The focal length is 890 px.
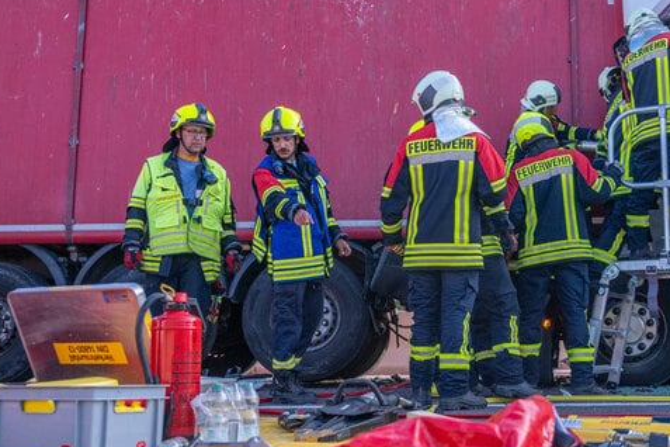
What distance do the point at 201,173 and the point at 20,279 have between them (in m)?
1.74

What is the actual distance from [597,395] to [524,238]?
114 cm

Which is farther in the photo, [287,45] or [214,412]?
[287,45]

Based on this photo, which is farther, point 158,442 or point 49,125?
point 49,125

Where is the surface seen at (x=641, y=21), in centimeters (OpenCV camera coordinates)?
(208, -137, 590)

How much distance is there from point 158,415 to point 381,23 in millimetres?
3872

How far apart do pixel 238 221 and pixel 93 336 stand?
2.63m

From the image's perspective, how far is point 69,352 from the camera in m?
4.19

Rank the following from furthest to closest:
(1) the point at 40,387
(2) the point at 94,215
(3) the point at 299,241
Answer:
(2) the point at 94,215, (3) the point at 299,241, (1) the point at 40,387

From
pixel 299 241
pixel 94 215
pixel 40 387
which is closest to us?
pixel 40 387

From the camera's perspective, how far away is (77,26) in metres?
7.03

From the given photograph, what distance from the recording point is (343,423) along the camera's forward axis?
4150mm

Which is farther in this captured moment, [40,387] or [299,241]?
[299,241]

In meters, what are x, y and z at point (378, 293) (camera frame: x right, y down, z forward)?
(0.31, 0.48, 6.16)

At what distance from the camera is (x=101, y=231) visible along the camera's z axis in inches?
266

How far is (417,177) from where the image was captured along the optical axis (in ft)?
17.4

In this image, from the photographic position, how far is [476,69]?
657cm

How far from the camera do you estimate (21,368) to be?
22.6 feet

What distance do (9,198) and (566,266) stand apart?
408 centimetres

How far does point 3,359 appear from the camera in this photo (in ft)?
22.5

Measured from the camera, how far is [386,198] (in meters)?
5.41

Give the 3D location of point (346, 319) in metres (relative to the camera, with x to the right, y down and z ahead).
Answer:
(0.09, 0.69, 6.37)

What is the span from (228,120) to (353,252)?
4.53ft
